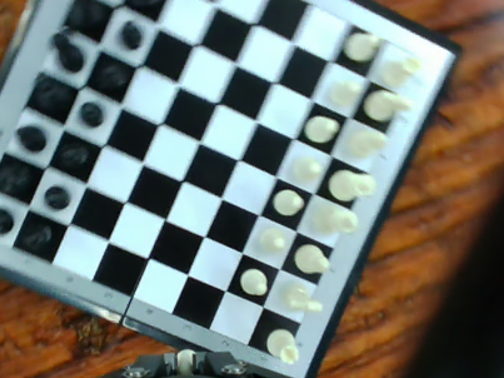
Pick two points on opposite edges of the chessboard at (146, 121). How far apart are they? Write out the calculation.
Real span ≈ 21.8 cm
Endpoints: (5, 60), (380, 222)
Apparent span = √((380 - 5)² + (222 - 60)²) = 408 px
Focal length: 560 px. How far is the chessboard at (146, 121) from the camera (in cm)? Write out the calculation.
Distance from the camera = focal length × real span / apparent span = 560 × 21.8 / 408 = 29.9 cm
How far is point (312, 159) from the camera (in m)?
0.30
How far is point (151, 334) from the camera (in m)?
0.30
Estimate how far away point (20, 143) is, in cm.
29.3
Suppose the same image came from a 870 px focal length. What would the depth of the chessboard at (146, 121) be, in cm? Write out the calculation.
Distance from the camera = focal length × real span / apparent span = 870 × 21.8 / 408 = 46.5 cm
